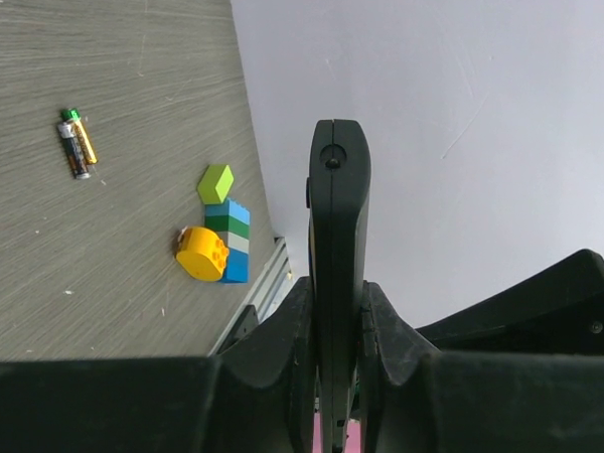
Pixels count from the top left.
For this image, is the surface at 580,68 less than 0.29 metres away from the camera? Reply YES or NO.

NO

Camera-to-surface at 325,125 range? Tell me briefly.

0.103 metres from the camera.

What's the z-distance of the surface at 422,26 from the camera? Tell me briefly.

0.645 metres from the camera.

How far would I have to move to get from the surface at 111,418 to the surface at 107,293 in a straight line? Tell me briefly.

roughly 0.377 metres

